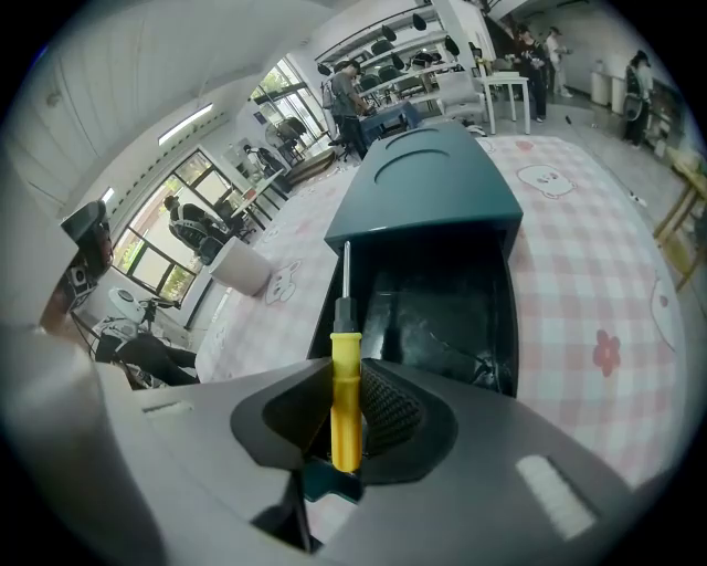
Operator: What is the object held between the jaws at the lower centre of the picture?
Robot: A yellow-handled screwdriver
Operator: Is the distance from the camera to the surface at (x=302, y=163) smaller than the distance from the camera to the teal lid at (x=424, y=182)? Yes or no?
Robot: no
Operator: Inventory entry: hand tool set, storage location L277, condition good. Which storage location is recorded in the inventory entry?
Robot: L277
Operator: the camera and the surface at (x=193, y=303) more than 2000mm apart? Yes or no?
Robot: yes
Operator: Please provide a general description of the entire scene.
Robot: A gripper holds a yellow-handled screwdriver over an open dark compartment of a teal box, which rests on a pink and white checked tablecloth with cartoon designs. The surroundings are a bright indoor workspace with large windows, shelves, tables and chairs. Several people are standing or working in the background.
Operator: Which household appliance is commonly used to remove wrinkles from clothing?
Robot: An iron
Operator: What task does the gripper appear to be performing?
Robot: Moving a screwdriver at an open drawer
